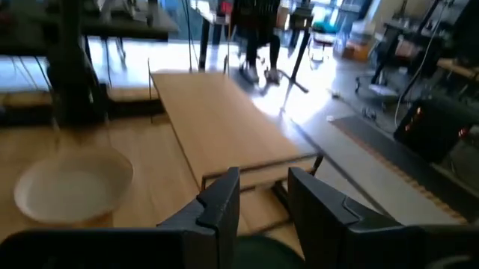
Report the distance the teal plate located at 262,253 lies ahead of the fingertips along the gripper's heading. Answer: ~21.4 cm
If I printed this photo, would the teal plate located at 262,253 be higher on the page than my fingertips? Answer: no
